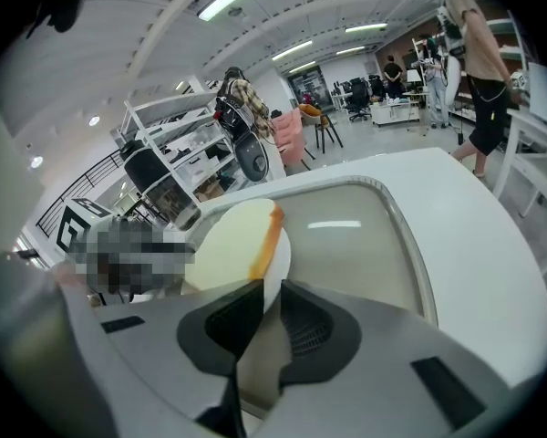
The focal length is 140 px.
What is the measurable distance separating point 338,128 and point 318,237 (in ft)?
13.156

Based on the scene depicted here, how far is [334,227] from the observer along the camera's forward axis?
14.8 centimetres

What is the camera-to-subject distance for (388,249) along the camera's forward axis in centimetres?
10.2

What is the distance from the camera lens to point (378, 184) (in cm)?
15.2

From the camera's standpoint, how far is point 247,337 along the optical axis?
8.2 cm

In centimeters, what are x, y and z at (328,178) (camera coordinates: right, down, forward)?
(9.3, -6.8, 21.8)

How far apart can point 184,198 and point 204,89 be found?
3.699 metres

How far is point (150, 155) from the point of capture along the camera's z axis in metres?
0.235

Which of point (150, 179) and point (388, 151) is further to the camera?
point (388, 151)

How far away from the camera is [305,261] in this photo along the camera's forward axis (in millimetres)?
135

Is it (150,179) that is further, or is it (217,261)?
(150,179)

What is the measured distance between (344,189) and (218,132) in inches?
103.91

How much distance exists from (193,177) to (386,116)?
11.901ft

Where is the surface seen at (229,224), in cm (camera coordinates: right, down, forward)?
(-5.3, 0.6, 16.2)

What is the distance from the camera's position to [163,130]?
120.6 cm

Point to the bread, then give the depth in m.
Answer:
(233,240), 0.143 m

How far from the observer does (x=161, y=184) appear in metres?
0.263
